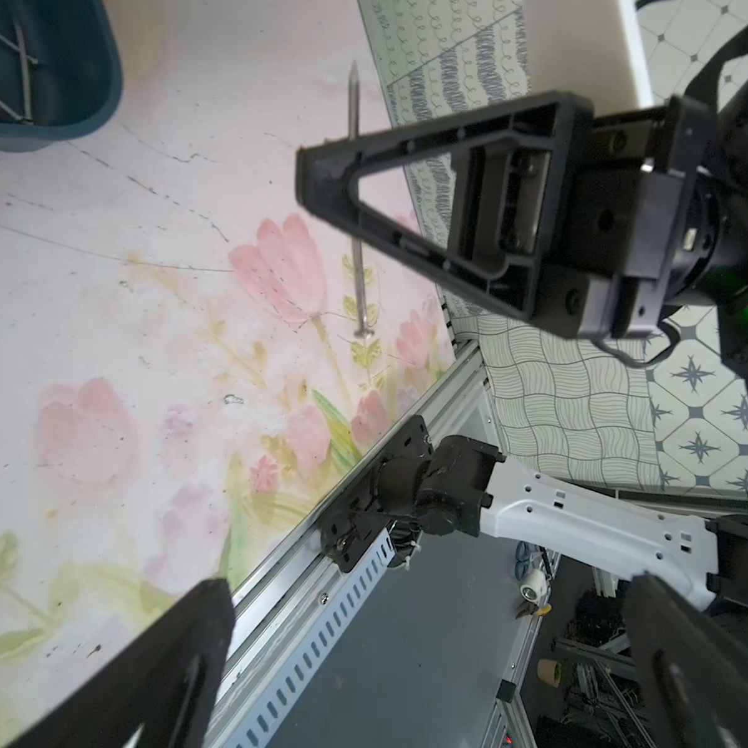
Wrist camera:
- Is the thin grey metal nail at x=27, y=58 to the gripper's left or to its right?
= left
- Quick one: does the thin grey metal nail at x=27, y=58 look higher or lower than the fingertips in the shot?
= higher
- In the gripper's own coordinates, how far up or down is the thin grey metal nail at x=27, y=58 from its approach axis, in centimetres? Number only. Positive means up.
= 12.9
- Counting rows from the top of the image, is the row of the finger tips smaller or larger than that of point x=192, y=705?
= smaller
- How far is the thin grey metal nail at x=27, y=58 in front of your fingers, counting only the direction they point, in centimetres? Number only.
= 24.6
